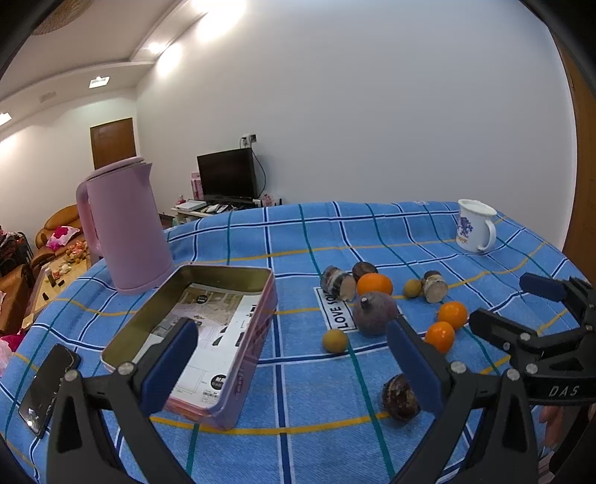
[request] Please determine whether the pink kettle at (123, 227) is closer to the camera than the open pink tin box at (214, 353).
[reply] no
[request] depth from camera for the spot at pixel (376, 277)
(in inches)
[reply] About 10.7 in from the camera.
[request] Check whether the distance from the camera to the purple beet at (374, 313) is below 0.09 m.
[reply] no
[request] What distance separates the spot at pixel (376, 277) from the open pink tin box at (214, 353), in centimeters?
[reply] Looks like 21.5 cm.
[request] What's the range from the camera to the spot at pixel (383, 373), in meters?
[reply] It's about 0.188 m away.
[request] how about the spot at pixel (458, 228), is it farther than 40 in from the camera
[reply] no
